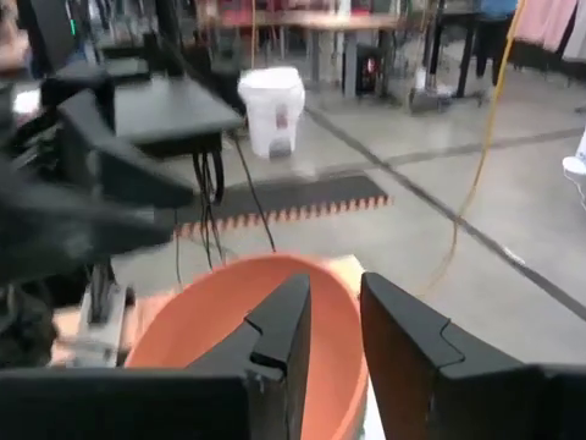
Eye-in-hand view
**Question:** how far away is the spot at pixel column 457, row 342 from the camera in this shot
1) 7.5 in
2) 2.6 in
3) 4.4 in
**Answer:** 2)

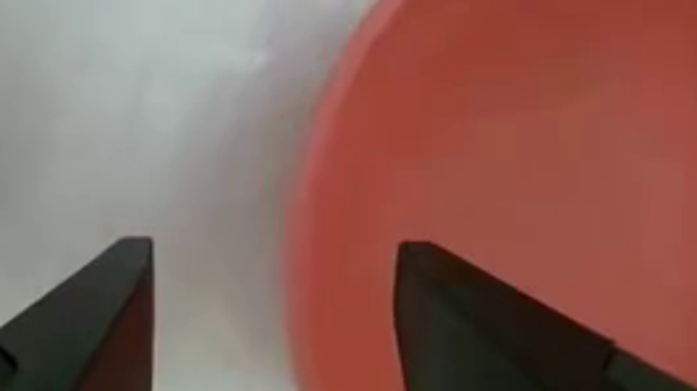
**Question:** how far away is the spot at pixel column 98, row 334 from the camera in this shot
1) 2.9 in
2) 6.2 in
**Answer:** 1)

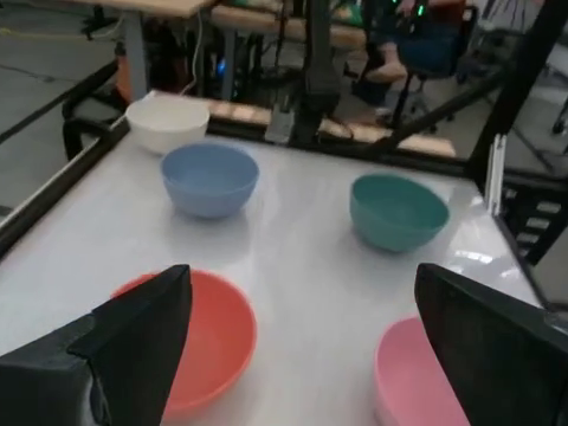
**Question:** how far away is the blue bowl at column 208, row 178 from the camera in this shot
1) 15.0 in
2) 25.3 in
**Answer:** 2)

